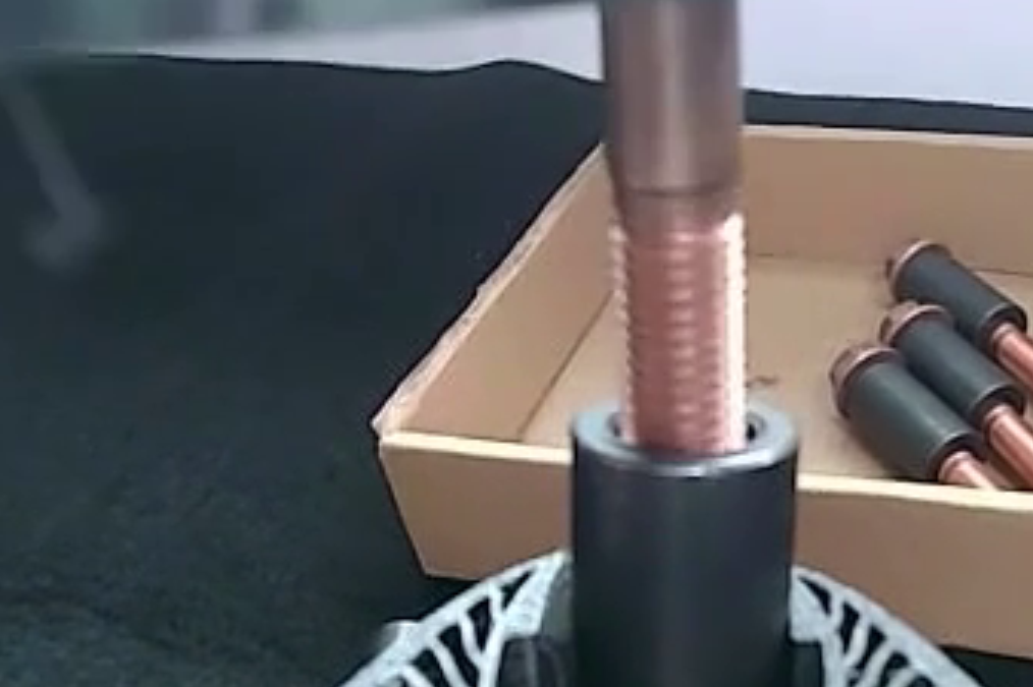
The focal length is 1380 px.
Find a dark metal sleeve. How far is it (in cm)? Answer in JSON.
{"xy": [680, 685], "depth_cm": 11.5}
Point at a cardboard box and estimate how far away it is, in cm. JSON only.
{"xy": [1000, 572], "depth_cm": 27.7}
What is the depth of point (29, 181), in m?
0.529
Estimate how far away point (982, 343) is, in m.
0.357
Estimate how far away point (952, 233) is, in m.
0.395
